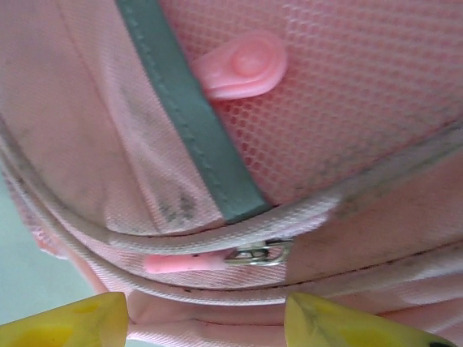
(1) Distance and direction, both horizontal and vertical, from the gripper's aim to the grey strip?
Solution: Shift 6 millimeters to the right and 39 millimeters up.
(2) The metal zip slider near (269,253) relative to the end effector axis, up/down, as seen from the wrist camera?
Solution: A correction of 19 millimeters up.
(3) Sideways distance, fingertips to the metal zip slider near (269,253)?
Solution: Estimate: 17 millimeters to the right.
